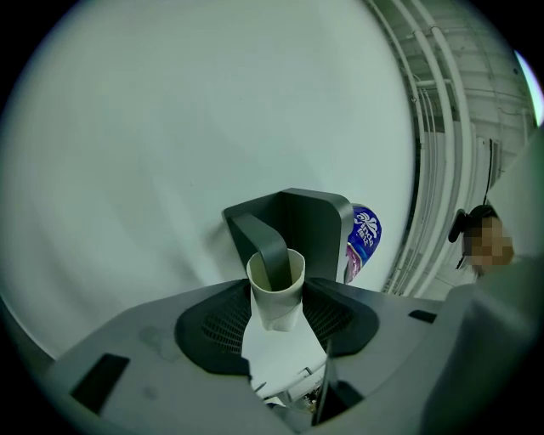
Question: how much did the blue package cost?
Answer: can't tell from the photo

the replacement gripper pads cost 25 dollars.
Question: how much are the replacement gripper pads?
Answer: 25 dollars

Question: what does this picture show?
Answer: a fisheye view of a dark gripper at a pale, cup-like object, with a big white surface behind it and a blue package off to the side.

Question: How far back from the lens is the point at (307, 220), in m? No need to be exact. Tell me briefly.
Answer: It's 0.14 metres away.

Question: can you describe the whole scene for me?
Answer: a grey and black gripper reaches in from the bottom, with a whitish cup-shaped thing at its jaws. behind it is a large plain white surface, and a shiny blue package with a white design peeks out beside the gripper. on the right there are white pipes along a wall and part of a person with a blurred-out face.

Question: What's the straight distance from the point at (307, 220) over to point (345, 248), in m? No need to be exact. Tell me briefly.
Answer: About 0.05 metres, straight-line.

